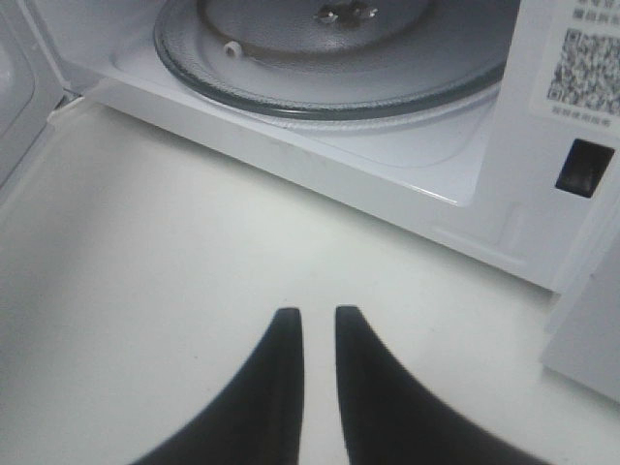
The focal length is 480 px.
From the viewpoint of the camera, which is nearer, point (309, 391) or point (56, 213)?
point (309, 391)

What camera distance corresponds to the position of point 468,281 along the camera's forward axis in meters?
0.23

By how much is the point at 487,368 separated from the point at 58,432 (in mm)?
175

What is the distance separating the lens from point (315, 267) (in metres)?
0.24

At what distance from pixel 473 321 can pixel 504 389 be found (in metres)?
0.03

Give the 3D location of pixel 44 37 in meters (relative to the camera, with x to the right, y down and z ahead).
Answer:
(-0.156, -0.104, 0.287)

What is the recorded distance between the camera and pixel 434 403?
0.08m

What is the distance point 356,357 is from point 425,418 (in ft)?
0.07

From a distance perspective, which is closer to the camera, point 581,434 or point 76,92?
point 581,434

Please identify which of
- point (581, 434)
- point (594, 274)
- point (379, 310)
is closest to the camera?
point (594, 274)

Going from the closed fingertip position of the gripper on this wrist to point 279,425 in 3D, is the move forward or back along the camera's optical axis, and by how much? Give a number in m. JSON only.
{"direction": "back", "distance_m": 0.051}

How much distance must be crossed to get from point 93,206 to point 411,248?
182 millimetres

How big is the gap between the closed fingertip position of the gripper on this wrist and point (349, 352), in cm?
2.8

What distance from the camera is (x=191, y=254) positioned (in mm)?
253

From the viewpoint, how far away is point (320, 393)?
199mm

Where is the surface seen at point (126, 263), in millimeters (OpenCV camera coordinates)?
(-95, 25, 252)

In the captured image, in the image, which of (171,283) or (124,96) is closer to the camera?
(171,283)

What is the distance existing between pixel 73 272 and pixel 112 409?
8.2 cm

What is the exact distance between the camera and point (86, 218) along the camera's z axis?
0.28m

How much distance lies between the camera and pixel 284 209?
10.53 inches

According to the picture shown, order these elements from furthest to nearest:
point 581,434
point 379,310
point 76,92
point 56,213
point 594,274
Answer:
point 76,92
point 56,213
point 379,310
point 581,434
point 594,274

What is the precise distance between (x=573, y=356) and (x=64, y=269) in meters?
0.23

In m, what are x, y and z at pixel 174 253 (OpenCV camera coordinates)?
(-0.071, 0.020, 0.254)

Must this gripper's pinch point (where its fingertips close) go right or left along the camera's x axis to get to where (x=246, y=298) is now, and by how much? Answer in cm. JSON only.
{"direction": "left", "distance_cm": 3.1}

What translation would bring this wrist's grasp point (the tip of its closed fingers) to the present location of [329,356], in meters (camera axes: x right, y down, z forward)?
(0.008, 0.030, 0.089)

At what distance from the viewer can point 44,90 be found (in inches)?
12.07

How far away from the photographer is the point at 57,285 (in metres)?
0.25
